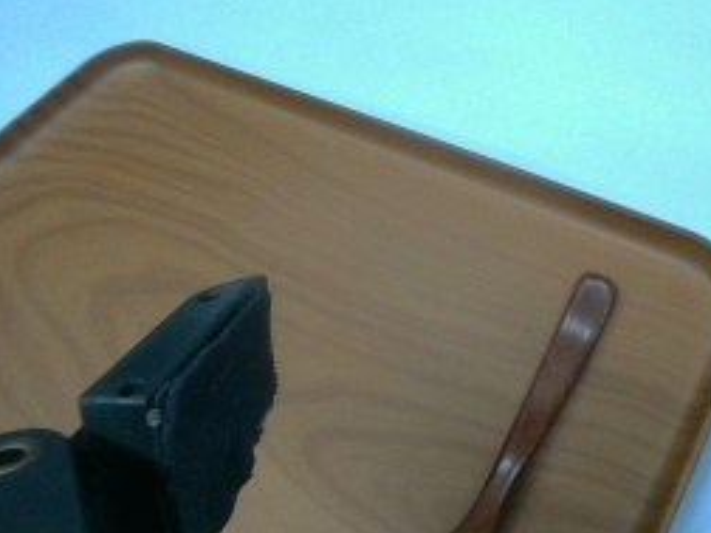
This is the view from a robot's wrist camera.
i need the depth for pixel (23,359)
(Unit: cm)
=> It's 28 centimetres away.
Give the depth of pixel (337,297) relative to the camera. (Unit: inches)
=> Estimated at 10 inches.
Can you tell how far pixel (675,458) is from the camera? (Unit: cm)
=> Close to 19 centimetres.
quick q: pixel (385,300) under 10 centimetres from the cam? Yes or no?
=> No
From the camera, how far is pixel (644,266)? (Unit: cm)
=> Somewhere near 23 centimetres.
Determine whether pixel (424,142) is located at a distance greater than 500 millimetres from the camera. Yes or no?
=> No
